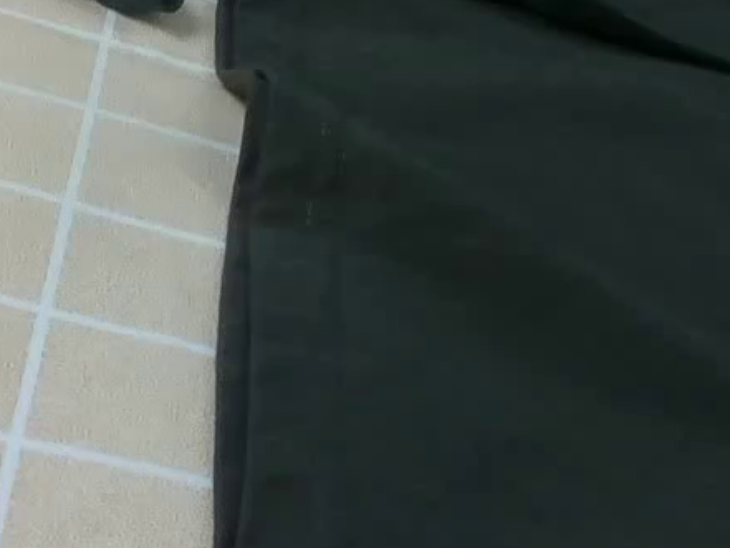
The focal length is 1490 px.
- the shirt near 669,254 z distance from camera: 0.423 m.
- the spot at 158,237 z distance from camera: 0.354 m.
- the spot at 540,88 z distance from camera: 0.473 m.
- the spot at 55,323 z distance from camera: 0.319 m.
